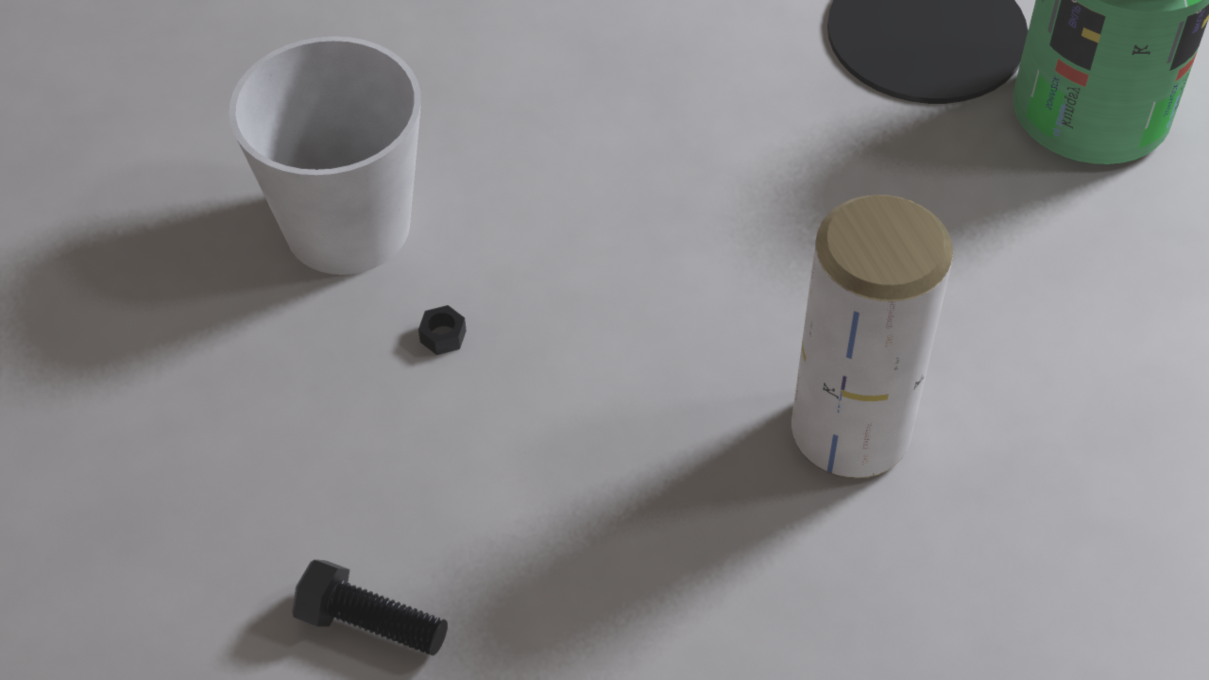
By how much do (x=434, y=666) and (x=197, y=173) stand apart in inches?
11.87

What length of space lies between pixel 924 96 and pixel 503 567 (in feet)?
1.116

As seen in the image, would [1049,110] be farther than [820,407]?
Yes

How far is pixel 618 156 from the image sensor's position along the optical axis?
0.914 m

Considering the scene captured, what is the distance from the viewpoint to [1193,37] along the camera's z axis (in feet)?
2.772

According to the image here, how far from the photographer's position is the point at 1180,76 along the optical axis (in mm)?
865

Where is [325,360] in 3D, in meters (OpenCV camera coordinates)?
(-0.128, 0.009, 0.839)

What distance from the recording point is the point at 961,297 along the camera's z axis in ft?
2.816

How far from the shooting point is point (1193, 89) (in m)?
0.939

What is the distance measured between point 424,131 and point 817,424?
0.275 metres

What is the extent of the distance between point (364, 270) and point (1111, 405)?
35.1 centimetres

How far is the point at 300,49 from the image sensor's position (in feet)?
2.765

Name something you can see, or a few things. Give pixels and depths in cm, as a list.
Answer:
- nut [441, 320]: 84.7 cm
- bolt [363, 608]: 74.2 cm

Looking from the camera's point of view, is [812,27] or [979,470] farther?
[812,27]

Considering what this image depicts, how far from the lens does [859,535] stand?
78.1 centimetres

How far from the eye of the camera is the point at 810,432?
783 millimetres

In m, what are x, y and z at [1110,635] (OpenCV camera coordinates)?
(0.208, 0.122, 0.752)

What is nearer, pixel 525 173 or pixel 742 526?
pixel 742 526
